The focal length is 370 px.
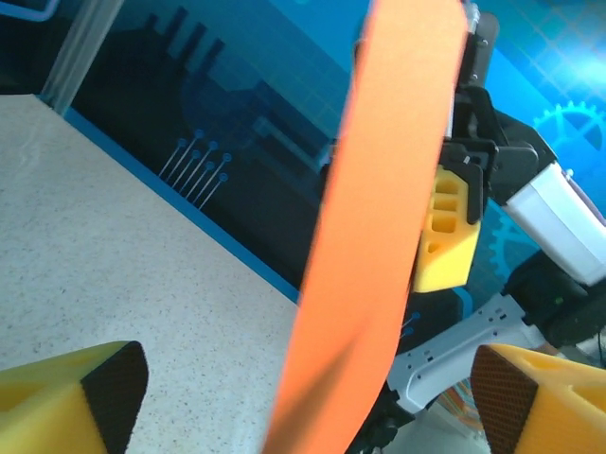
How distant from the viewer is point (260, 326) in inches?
25.71

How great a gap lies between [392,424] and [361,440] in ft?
0.169

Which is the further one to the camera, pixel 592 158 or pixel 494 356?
pixel 592 158

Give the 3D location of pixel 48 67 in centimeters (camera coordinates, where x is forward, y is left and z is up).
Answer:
(70.2, 48.9, 30.6)

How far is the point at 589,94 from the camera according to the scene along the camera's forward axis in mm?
618

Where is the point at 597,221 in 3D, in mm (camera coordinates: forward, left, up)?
(351, -283, 5)

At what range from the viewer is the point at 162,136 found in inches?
30.32

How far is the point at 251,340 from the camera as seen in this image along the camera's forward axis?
610mm

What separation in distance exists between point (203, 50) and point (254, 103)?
136 millimetres

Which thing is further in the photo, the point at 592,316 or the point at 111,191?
the point at 111,191

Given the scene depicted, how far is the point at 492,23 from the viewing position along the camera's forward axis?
0.799 feet

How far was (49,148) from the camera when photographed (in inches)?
24.25

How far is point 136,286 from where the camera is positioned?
0.532 metres

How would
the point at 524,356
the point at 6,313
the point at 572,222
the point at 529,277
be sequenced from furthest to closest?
the point at 529,277 → the point at 6,313 → the point at 572,222 → the point at 524,356

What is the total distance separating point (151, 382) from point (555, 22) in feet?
2.632

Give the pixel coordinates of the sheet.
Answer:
(379, 189)

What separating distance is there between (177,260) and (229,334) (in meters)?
0.157

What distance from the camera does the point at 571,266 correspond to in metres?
0.372
